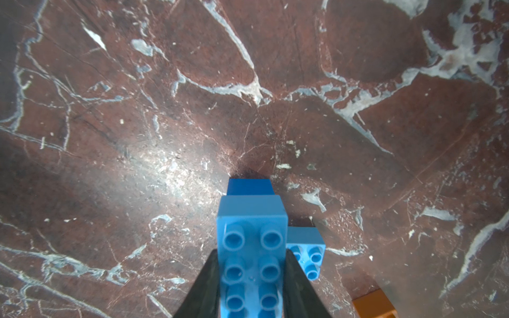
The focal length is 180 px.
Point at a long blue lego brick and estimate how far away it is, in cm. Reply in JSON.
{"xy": [251, 216], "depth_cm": 7.9}
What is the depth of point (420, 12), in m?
0.11
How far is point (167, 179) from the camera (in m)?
0.14
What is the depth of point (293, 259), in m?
0.08
